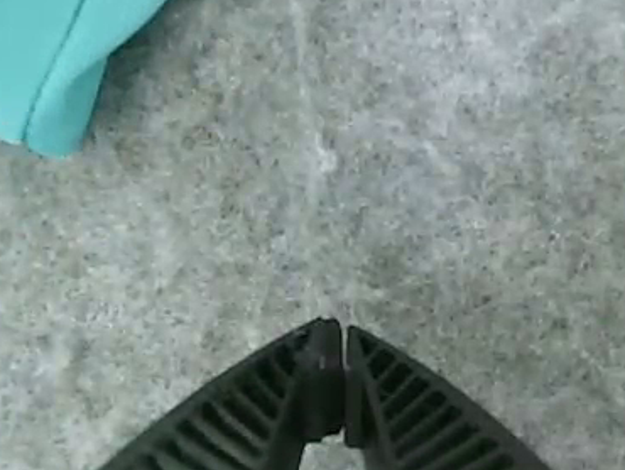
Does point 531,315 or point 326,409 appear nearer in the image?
point 326,409

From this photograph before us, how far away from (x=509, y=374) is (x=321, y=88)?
0.228 ft

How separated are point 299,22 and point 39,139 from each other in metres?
0.056

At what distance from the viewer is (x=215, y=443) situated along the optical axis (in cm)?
10.1

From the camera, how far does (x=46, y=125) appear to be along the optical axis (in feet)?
0.483

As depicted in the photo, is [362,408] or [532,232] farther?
[532,232]

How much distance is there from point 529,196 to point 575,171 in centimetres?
1.0

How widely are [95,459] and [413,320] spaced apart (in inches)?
2.65

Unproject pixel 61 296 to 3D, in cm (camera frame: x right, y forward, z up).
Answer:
(-5.0, 15.9, -1.2)

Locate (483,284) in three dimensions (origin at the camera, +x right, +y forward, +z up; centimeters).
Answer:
(3.4, 15.0, -1.0)

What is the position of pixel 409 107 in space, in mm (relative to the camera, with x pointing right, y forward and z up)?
(20, 155, 26)

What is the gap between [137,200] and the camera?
16.3 cm

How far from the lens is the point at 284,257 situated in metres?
0.158

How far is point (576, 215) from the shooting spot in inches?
5.82

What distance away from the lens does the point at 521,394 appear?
14.7cm

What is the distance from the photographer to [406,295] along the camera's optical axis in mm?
153

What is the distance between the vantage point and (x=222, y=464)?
0.098m

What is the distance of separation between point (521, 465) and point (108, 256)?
0.311ft

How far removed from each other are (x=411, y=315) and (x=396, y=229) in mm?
18

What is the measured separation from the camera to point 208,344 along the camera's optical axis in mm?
152

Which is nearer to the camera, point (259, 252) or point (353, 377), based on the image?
point (353, 377)
